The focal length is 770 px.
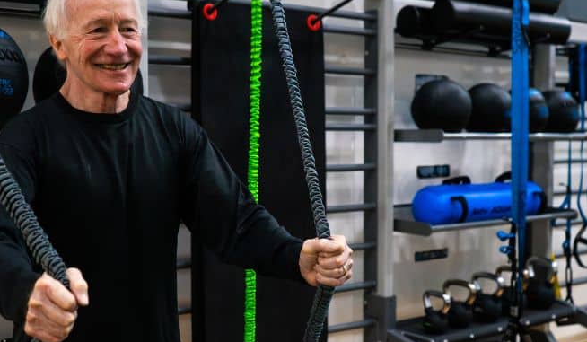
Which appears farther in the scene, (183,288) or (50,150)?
(183,288)

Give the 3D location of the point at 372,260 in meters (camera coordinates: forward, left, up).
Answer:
(3.65, -0.37, -0.42)

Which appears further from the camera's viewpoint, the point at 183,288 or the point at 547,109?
the point at 547,109

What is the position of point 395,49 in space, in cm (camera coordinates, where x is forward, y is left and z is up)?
(390, -51, 61)

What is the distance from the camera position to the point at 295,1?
3.47 meters

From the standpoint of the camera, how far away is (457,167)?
13.6ft

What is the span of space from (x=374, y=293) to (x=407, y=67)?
116 cm

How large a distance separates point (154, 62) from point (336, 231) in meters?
1.25

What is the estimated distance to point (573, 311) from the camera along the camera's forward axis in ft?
12.6

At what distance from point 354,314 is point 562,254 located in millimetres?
1674

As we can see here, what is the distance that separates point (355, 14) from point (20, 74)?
1.65m

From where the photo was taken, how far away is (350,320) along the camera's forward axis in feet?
12.2

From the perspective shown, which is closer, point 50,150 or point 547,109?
point 50,150

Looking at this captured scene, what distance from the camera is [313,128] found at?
127 inches

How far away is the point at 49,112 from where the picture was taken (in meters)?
1.54

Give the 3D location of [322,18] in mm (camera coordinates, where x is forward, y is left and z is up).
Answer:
(3303, -125, 657)

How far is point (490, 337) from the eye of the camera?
3671 millimetres

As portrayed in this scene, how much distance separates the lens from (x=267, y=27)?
3107 millimetres

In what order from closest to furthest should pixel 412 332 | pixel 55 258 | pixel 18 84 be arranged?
pixel 55 258 < pixel 18 84 < pixel 412 332

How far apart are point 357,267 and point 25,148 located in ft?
8.12

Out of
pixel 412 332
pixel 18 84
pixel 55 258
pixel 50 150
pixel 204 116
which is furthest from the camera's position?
pixel 412 332

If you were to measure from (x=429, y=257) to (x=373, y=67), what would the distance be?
1096mm

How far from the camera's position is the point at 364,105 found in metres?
3.63
